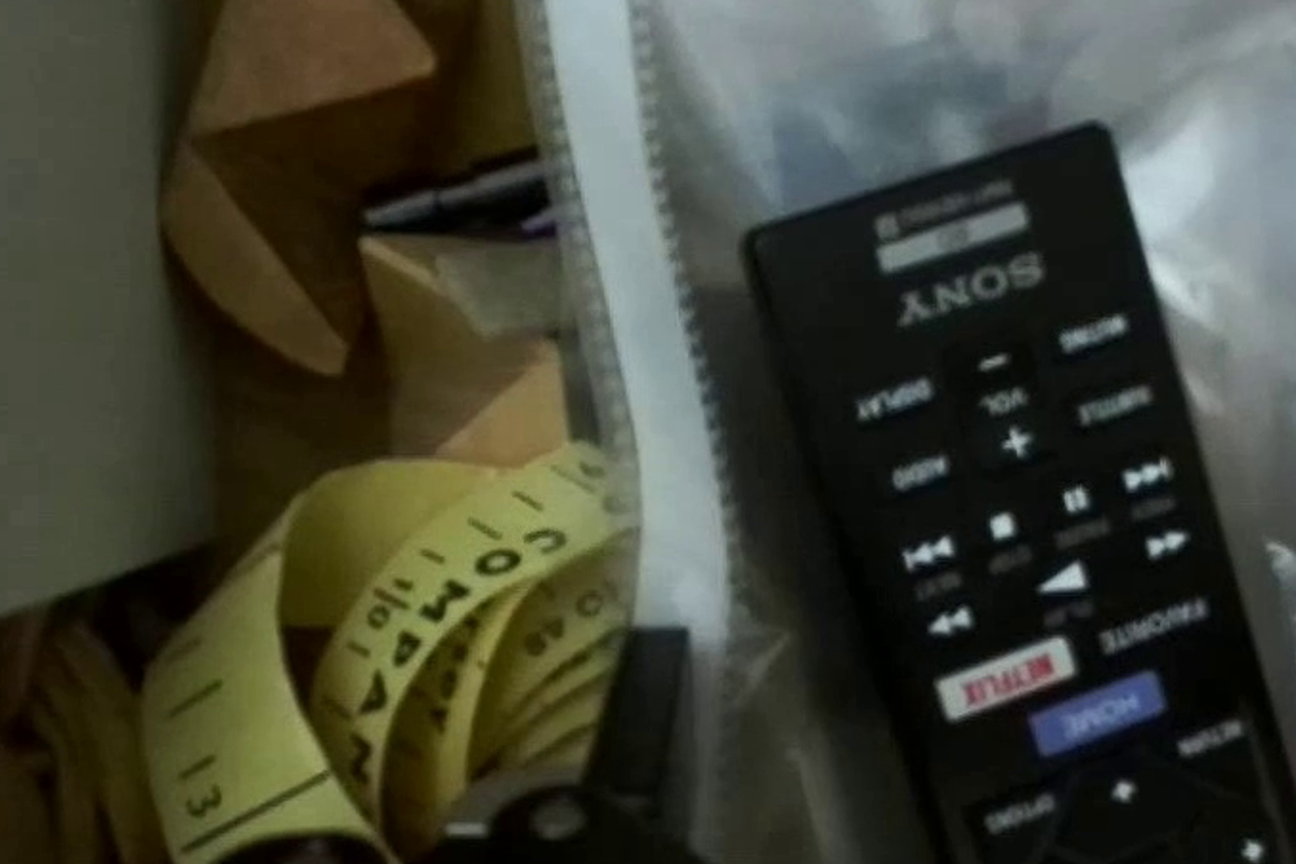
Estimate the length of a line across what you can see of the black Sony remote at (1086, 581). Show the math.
Actual span ≈ 4.2 cm
Edge pixels: (870, 644), (1224, 541)
Span in the image = sqrt((1224 - 870)^2 + (644 - 541)^2) = 369 px
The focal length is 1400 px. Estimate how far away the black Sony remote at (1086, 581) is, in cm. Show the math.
Distance from the camera = focal length * actual span / span in the image = 1400 * 4.2 / 369 = 15.9 cm
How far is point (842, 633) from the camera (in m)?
0.163
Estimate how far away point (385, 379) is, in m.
0.173
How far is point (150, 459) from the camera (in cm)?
15.1
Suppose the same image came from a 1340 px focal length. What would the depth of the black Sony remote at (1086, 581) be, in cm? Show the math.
Distance from the camera = focal length * actual span / span in the image = 1340 * 4.2 / 369 = 15.3 cm
